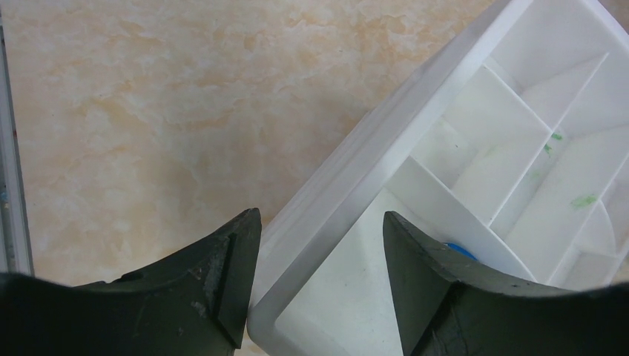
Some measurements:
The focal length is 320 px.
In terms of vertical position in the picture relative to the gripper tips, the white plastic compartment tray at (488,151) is further up.
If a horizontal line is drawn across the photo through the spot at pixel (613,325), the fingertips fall above it.
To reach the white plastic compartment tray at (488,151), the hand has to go right.
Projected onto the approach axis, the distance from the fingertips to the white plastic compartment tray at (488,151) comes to 60 millimeters.
